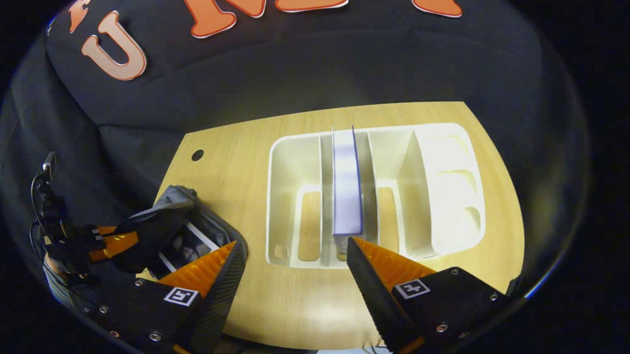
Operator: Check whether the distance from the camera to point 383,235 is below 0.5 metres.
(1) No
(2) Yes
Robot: (2) Yes
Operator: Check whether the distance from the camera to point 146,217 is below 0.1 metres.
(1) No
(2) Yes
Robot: (1) No
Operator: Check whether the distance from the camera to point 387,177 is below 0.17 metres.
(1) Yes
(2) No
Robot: (2) No
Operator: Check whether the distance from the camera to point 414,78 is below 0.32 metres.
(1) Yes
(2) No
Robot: (2) No
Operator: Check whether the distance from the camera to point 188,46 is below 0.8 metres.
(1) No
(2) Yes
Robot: (2) Yes
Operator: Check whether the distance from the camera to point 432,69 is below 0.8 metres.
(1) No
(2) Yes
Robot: (2) Yes
